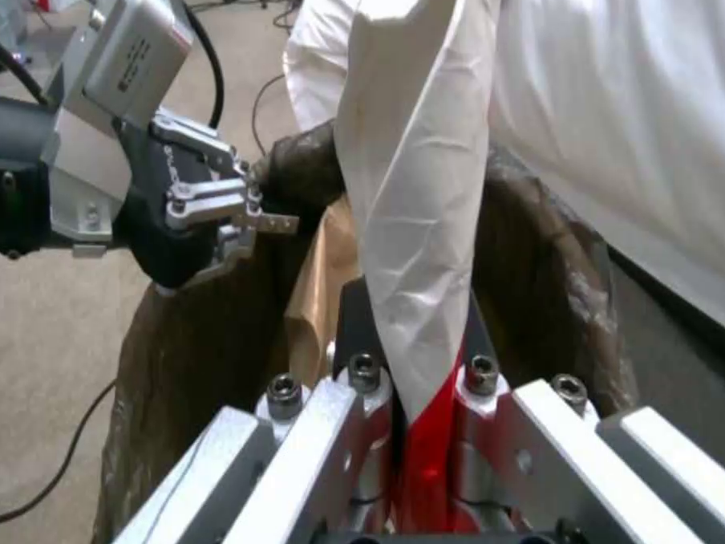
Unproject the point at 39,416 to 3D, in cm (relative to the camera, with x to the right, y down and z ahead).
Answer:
(-57.6, 19.4, 70.0)

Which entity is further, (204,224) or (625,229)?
(625,229)

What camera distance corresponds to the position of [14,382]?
2.427 ft

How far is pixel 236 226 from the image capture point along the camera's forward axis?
0.26 meters

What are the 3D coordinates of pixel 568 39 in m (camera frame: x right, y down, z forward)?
(0.257, -0.218, 0.486)

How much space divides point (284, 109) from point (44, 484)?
102.9cm

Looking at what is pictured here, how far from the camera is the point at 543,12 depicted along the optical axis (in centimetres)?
51.3

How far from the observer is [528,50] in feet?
1.78

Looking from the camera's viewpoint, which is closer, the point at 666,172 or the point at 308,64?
the point at 666,172

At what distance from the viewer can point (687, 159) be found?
39.2cm

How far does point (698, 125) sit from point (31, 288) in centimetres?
119.4

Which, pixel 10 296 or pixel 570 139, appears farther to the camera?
pixel 10 296

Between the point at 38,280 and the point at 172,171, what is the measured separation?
0.90 m

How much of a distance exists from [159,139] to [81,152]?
4.5 cm

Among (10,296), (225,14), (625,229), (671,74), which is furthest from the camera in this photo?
(225,14)

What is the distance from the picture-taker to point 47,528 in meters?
0.59

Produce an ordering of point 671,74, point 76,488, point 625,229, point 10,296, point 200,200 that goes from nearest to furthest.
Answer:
point 200,200
point 671,74
point 625,229
point 76,488
point 10,296

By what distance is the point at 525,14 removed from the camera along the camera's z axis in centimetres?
53.8

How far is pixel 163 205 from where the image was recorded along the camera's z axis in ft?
0.79

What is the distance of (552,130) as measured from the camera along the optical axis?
0.54m

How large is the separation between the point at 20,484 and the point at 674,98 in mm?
979

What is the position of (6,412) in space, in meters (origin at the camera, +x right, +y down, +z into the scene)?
(-0.637, 0.188, 0.704)

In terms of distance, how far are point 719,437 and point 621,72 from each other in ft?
1.19
